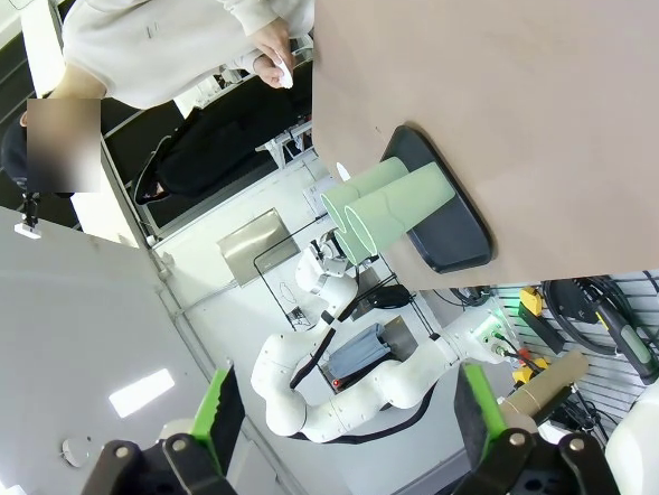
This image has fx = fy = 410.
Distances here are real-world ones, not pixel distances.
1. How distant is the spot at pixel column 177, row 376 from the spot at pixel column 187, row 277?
1.47 m
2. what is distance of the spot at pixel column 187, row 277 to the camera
4.49 m
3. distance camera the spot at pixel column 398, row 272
1.26 m
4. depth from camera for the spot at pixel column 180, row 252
4.56 m
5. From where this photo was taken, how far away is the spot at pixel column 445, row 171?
0.58 m
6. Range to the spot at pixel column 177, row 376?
3.28 m
